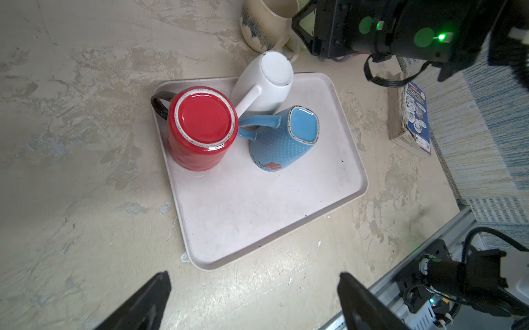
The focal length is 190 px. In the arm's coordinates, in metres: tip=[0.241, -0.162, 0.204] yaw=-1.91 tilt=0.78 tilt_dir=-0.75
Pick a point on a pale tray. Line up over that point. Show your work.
Pale tray: pixel (257, 211)
Spot straight below the gripper: (207, 227)
Gap right in the picture ≈ 0.077 m
Gap up in the picture ≈ 0.019 m
Picture right, in the arm's axes = (cos(yaw), sin(yaw)) = (cos(-1.91), sin(-1.91)) = (-0.333, -0.943)
Picture up, in the arm's axes = (-sin(yaw), cos(yaw)) = (0.943, -0.333)
Move = gap right × picture right + gap up × picture up = 0.077 × (-0.333, -0.943) + 0.019 × (0.943, -0.333) = (-0.008, -0.079) m
New position = tip + move = (0.241, -0.162) + (-0.008, -0.079) = (0.233, -0.241) m
Distance to move = √((-0.008)² + (-0.079)²) = 0.079 m
Lined up already (within 0.02 m)? 0.079 ≥ 0.02, so no
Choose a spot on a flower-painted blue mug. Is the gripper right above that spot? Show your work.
Flower-painted blue mug: pixel (286, 139)
Spot straight below the gripper: (207, 227)
Gap right in the picture ≈ 0.084 m
Gap up in the picture ≈ 0.107 m
Picture right, in the arm's axes = (cos(yaw), sin(yaw)) = (cos(-1.91), sin(-1.91)) = (-0.333, -0.943)
Picture up, in the arm's axes = (-sin(yaw), cos(yaw)) = (0.943, -0.333)
Move = gap right × picture right + gap up × picture up = 0.084 × (-0.333, -0.943) + 0.107 × (0.943, -0.333) = (0.073, -0.115) m
New position = tip + move = (0.241, -0.162) + (0.073, -0.115) = (0.314, -0.277) m
Distance to move = √(0.073² + (-0.115)²) = 0.136 m
Lined up (within 0.02 m)? 0.136 ≥ 0.02, so no
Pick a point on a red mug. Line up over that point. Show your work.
Red mug: pixel (203, 125)
Spot straight below the gripper: (207, 227)
Gap right in the picture ≈ -0.022 m
Gap up in the picture ≈ 0.108 m
Picture right, in the arm's axes = (cos(yaw), sin(yaw)) = (cos(-1.91), sin(-1.91)) = (-0.333, -0.943)
Picture up, in the arm's axes = (-sin(yaw), cos(yaw)) = (0.943, -0.333)
Move = gap right × picture right + gap up × picture up = -0.022 × (-0.333, -0.943) + 0.108 × (0.943, -0.333) = (0.109, -0.015) m
New position = tip + move = (0.241, -0.162) + (0.109, -0.015) = (0.350, -0.177) m
Distance to move = √(0.109² + (-0.015)²) = 0.110 m
Lined up already (within 0.02 m)? 0.110 ≥ 0.02, so no
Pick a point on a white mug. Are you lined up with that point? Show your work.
White mug: pixel (269, 82)
Spot straight below the gripper: (207, 227)
Gap right in the picture ≈ 0.055 m
Gap up in the picture ≈ 0.172 m
Picture right, in the arm's axes = (cos(yaw), sin(yaw)) = (cos(-1.91), sin(-1.91)) = (-0.333, -0.943)
Picture up, in the arm's axes = (-sin(yaw), cos(yaw)) = (0.943, -0.333)
Move = gap right × picture right + gap up × picture up = 0.055 × (-0.333, -0.943) + 0.172 × (0.943, -0.333) = (0.144, -0.109) m
New position = tip + move = (0.241, -0.162) + (0.144, -0.109) = (0.385, -0.271) m
Distance to move = √(0.144² + (-0.109)²) = 0.181 m
Lined up (within 0.02 m)? 0.181 ≥ 0.02, so no
